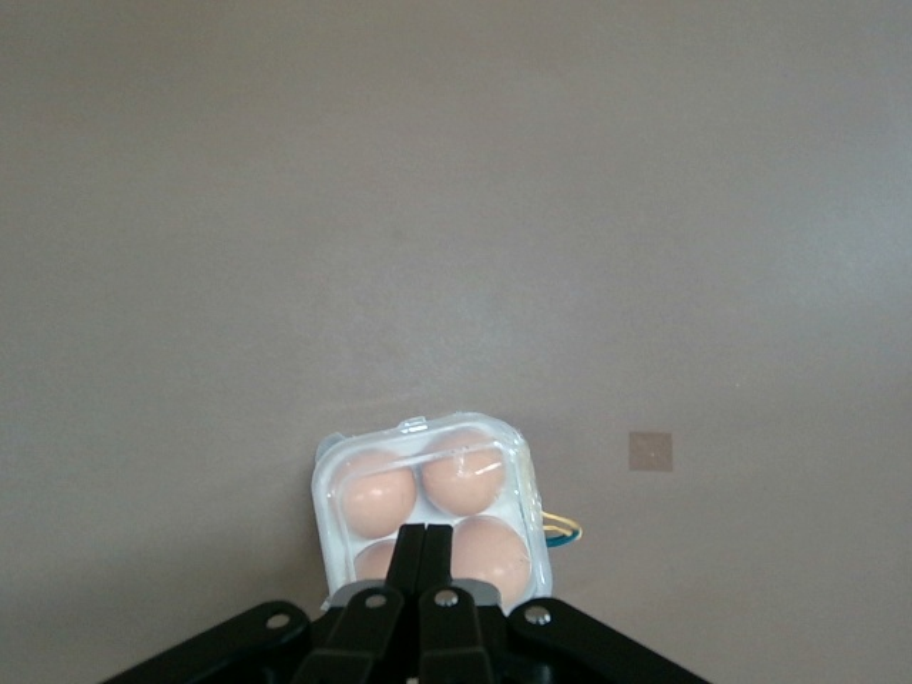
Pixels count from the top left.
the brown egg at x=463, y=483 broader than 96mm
no
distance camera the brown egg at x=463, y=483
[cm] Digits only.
25.4
